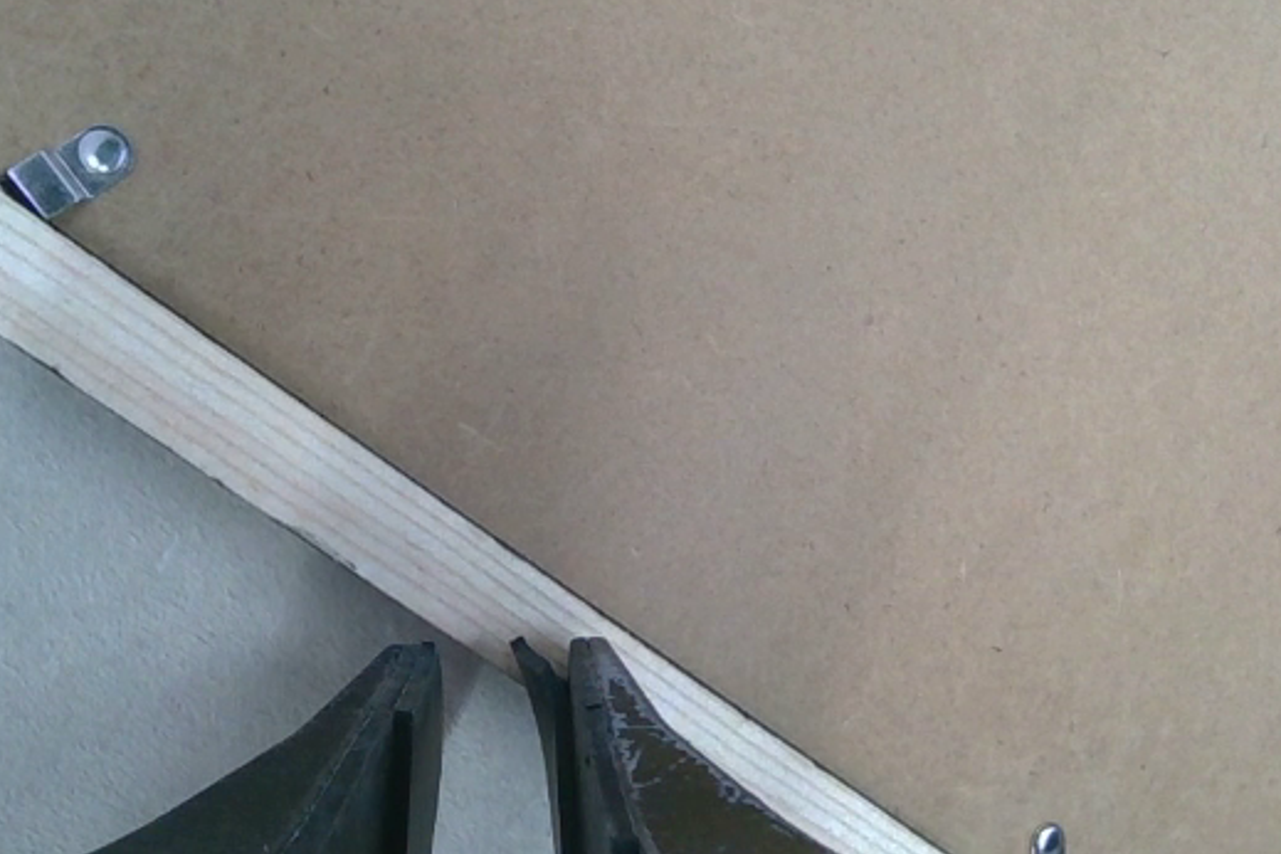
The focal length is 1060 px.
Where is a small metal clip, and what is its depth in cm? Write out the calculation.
Location: (62, 176)
Endpoints: (17, 198), (130, 142)
Span in pixels = √((130 - 17)² + (198 - 142)²) = 126 px
Real span ≈ 1.6 cm
Distance = focal length × real span / span in pixels = 1060 × 1.6 / 126 = 13.5 cm
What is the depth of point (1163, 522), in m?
0.203
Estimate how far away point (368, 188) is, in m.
0.151
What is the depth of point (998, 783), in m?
0.193
